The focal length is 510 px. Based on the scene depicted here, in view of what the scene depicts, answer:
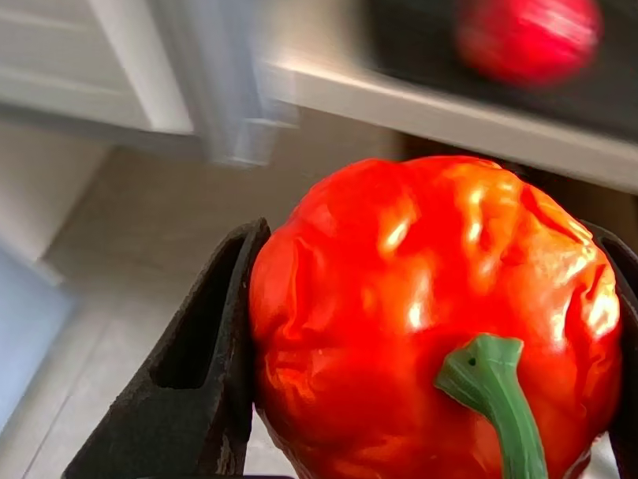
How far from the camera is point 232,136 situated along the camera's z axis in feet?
1.335

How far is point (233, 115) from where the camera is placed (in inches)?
15.73

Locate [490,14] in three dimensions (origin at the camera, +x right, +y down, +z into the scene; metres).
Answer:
(0.119, -0.157, 0.342)

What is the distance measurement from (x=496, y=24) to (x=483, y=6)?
0.64 inches

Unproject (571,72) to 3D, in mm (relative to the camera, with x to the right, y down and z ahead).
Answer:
(197, -131, 376)

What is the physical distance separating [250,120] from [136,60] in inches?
3.61

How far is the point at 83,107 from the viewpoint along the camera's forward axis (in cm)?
39.7

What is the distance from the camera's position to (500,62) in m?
0.352

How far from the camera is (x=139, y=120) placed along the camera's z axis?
0.393 meters

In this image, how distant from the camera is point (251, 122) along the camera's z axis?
409 mm

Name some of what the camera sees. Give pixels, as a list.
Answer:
- orange-red bell pepper (426,322)

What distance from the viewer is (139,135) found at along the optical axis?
409mm

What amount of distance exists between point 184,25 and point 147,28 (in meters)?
0.023

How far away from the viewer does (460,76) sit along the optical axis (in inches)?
14.75
